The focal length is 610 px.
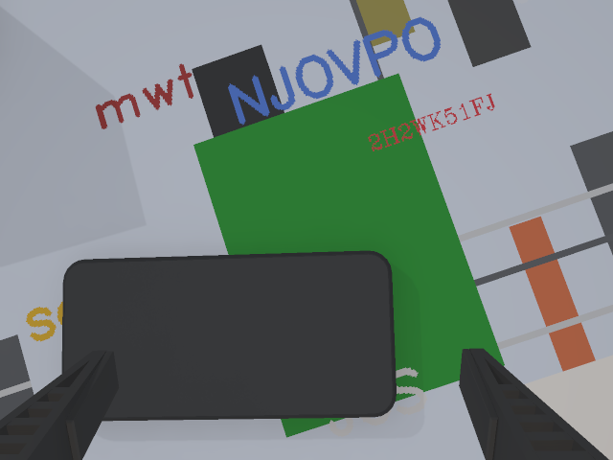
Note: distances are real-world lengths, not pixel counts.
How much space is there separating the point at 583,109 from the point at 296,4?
0.149 m

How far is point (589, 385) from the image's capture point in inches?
10.82

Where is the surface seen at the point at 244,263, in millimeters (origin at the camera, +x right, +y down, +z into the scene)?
(-29, 16, 286)

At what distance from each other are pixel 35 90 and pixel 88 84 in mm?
28

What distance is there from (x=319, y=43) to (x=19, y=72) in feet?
0.505

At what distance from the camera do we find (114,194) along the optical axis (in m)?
0.303

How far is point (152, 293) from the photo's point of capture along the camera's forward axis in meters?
0.288

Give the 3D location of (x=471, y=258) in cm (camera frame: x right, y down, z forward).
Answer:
(7.8, 1.3, 28.5)

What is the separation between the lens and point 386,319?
0.911 ft

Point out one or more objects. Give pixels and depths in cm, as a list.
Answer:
- phone [238,333]: 28.3 cm

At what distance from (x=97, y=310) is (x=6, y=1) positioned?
0.168 meters

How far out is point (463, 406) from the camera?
0.279 m

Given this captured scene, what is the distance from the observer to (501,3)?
0.968ft

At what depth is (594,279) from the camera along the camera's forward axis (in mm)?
279

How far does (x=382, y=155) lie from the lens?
29.3 cm
